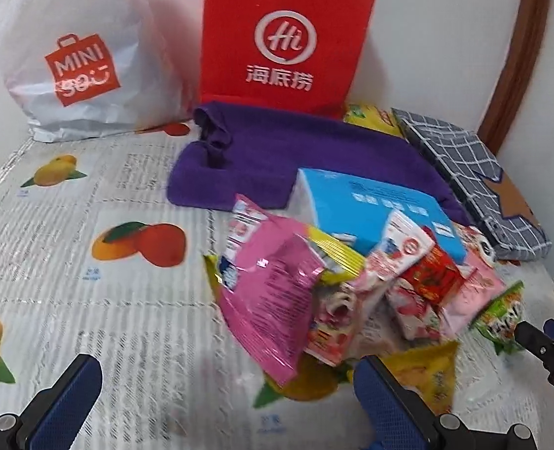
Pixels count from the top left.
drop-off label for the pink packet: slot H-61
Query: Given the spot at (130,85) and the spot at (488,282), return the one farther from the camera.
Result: spot at (130,85)
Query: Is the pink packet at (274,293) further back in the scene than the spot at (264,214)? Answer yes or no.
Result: no
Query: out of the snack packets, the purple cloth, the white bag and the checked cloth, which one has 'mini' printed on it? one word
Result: bag
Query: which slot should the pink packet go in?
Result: the pink packet should go in slot H-61.
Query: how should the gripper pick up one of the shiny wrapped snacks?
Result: gently, without crushing it
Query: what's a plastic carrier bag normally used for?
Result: it's used for carrying shopping or other items.
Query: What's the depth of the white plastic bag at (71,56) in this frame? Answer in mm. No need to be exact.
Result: 279
